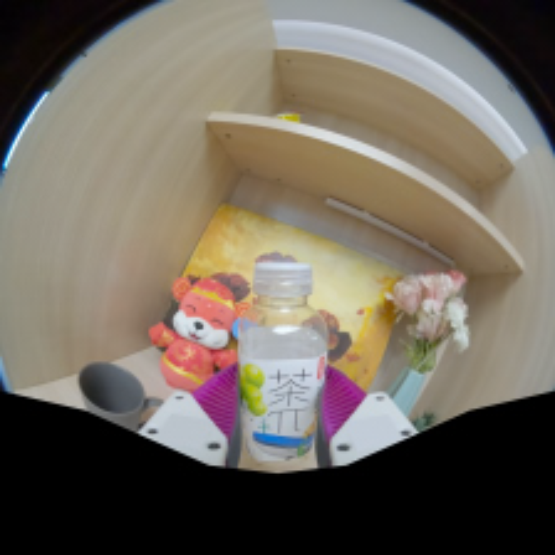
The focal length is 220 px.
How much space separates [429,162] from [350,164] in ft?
1.40

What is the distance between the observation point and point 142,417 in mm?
242

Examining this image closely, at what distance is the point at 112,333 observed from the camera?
0.992 ft

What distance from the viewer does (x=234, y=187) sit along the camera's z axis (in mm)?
543

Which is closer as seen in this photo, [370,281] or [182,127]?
[182,127]

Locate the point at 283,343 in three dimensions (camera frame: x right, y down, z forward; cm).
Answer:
(0.3, 3.5, 11.2)

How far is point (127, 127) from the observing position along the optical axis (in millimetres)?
173

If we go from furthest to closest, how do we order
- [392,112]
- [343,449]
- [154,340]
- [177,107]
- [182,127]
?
1. [392,112]
2. [154,340]
3. [182,127]
4. [177,107]
5. [343,449]

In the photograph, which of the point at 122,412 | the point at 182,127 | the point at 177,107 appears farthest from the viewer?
the point at 182,127

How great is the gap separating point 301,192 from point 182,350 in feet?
1.51

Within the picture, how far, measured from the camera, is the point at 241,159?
0.46 metres

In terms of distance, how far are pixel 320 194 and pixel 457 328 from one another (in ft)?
1.42

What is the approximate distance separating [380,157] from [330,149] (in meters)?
0.08

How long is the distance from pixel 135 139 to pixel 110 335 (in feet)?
1.09

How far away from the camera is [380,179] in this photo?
1.032 feet

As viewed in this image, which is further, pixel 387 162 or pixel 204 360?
pixel 204 360

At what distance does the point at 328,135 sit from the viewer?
0.906 ft

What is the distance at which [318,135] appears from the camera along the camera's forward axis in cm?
27.8

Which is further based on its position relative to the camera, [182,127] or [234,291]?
[234,291]

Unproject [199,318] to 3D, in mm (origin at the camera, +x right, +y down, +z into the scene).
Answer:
(-136, 72, 353)

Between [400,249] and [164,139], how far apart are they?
56.7cm

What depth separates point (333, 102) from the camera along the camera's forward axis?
47.2cm

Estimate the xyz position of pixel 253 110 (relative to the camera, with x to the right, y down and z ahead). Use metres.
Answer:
(-0.061, -0.423, 0.426)
